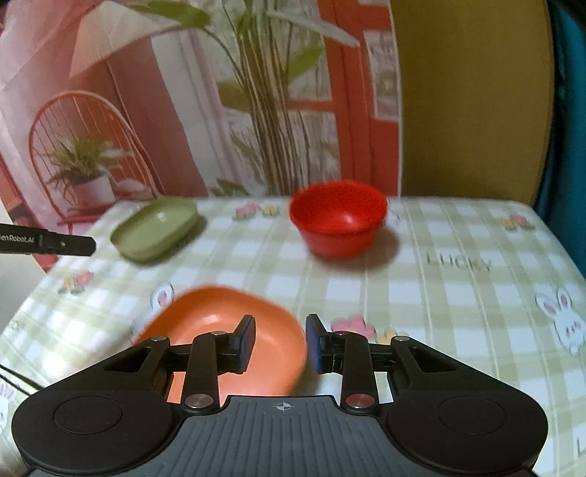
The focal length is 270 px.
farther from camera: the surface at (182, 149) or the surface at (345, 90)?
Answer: surface at (182, 149)
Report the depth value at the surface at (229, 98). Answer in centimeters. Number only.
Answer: 42.0
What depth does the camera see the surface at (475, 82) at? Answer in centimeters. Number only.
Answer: 31.3
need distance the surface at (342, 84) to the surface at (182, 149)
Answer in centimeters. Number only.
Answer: 33.8
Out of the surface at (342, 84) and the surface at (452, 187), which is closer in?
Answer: surface at (342, 84)
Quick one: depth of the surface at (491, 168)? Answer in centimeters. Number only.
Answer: 39.6
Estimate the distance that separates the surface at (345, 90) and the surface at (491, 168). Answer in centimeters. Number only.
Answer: 32.1
